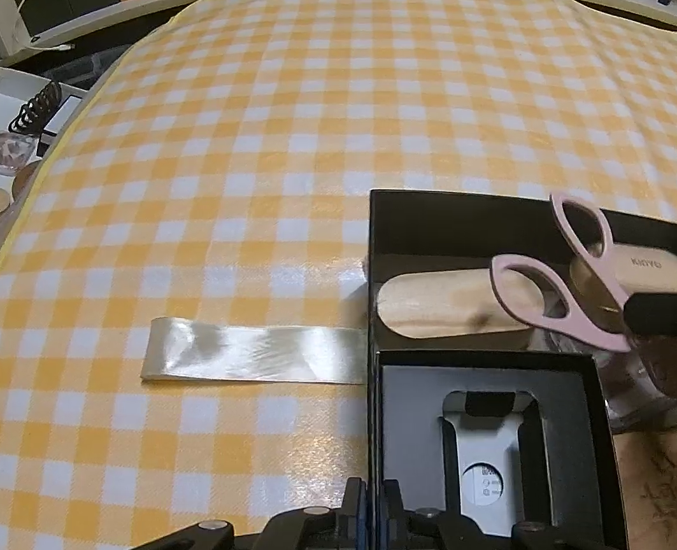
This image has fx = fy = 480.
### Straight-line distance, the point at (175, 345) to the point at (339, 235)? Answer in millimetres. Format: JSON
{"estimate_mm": 116}

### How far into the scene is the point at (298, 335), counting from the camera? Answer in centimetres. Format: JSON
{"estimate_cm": 25.0}

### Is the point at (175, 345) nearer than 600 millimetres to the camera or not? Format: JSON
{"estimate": true}

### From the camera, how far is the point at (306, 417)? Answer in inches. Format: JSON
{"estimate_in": 8.8}

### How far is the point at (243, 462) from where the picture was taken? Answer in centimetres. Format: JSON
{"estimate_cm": 21.0}

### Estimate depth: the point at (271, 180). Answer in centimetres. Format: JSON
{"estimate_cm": 31.7}

